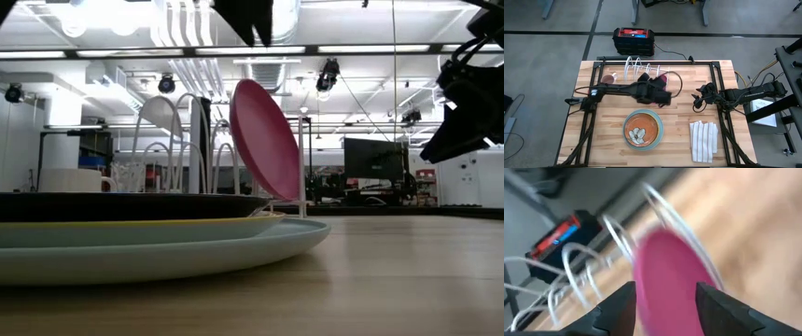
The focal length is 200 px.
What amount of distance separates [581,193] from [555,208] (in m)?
0.319

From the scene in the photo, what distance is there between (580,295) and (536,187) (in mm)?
2028

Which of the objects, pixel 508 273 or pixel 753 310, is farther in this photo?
pixel 508 273

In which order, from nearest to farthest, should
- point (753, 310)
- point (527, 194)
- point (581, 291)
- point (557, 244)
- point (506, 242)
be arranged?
point (753, 310) → point (581, 291) → point (557, 244) → point (527, 194) → point (506, 242)

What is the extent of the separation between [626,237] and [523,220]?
211.3 cm

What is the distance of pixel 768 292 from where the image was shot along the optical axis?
1.063 feet

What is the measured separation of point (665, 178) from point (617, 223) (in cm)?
15.9

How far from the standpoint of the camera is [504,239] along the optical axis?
2.088 m

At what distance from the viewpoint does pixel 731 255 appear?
1.215 feet

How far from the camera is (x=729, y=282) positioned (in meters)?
0.351

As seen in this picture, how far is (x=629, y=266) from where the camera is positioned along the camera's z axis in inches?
17.18

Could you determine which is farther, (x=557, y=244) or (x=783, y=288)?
(x=557, y=244)

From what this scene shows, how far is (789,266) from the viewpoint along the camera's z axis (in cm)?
32.9

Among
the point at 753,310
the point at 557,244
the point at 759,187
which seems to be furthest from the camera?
the point at 557,244

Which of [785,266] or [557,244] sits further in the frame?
[557,244]

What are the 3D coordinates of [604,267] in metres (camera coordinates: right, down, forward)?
(-0.111, 0.036, 0.456)

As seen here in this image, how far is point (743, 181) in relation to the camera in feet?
1.405

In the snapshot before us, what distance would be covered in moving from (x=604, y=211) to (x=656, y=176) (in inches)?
21.45

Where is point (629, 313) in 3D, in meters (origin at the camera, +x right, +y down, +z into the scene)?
(-0.010, 0.025, 0.082)

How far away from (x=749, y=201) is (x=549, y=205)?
2134 millimetres

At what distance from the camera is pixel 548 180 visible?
1.990 metres

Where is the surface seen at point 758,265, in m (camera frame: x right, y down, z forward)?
(0.181, 0.023, 0.346)

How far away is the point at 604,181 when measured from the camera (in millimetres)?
1933
